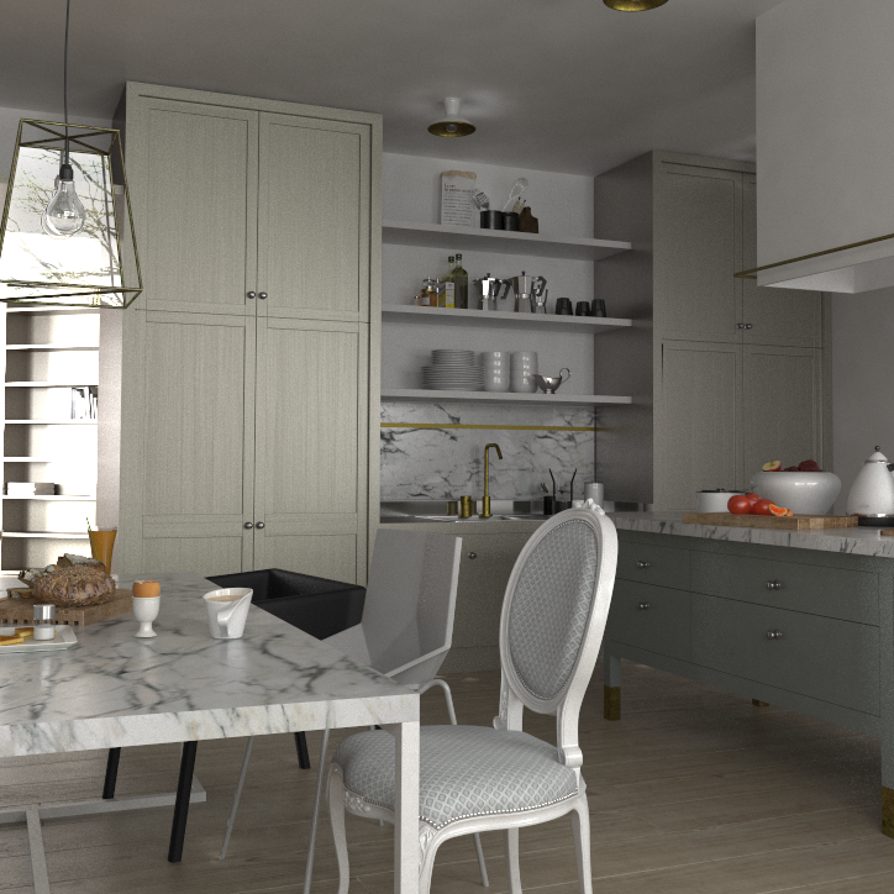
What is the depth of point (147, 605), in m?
1.95
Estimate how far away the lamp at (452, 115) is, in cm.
444.8
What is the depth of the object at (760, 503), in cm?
322.6
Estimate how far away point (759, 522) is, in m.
3.21
